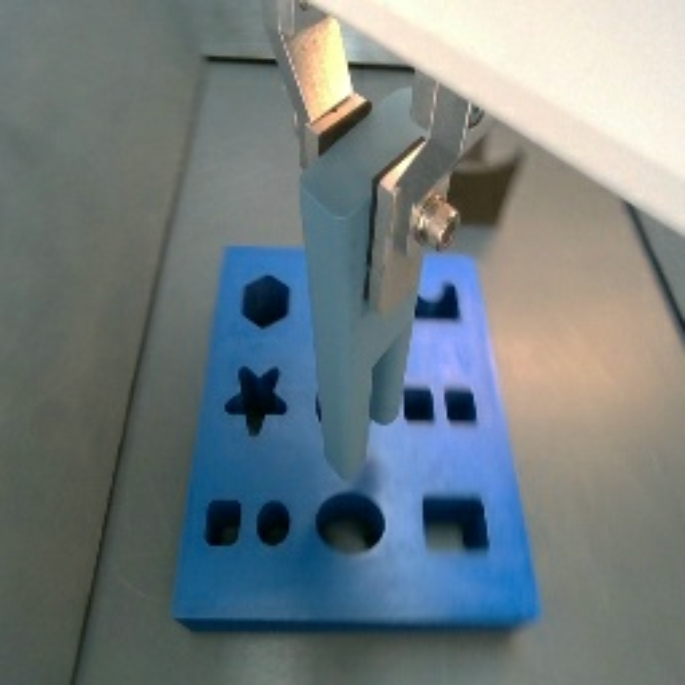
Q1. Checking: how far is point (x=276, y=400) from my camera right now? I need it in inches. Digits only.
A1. 12.6

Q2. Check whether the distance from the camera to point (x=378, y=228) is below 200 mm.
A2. Yes.

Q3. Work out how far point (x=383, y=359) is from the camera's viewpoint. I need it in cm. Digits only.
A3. 21.3

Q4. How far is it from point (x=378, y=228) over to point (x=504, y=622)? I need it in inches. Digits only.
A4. 9.2

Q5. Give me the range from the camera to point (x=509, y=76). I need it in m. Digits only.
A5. 0.070

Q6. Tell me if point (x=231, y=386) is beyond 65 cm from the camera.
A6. No.

